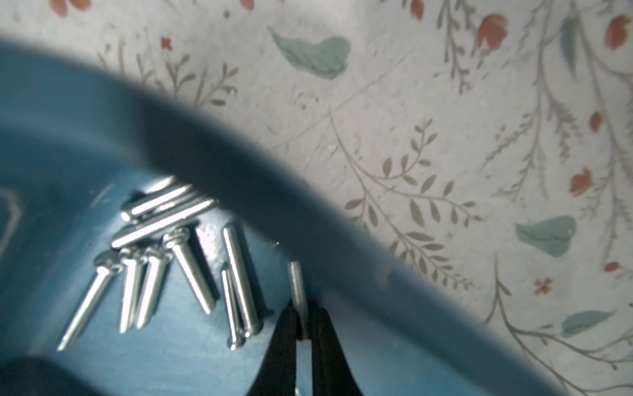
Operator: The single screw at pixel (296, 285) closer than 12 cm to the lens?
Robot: yes
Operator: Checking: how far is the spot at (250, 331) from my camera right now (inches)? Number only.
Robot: 3.7
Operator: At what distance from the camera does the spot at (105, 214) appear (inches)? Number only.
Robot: 3.0
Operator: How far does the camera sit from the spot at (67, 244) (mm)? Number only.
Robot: 77
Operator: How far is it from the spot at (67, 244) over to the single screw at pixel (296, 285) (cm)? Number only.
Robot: 8.2
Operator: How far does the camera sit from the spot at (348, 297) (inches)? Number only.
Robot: 3.8
